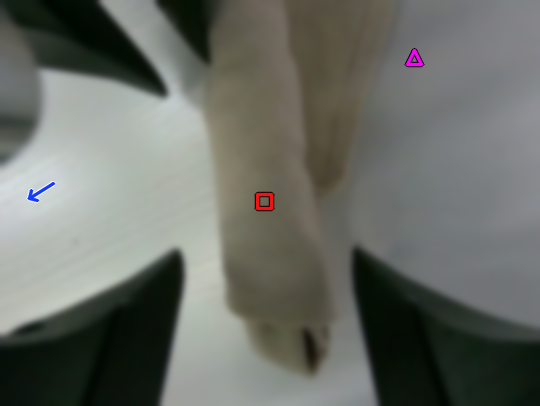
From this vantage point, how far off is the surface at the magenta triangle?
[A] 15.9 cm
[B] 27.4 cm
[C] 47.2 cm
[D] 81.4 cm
A

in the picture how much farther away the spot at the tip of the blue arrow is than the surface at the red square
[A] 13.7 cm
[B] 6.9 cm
B

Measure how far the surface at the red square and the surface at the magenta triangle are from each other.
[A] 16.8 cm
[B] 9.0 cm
B

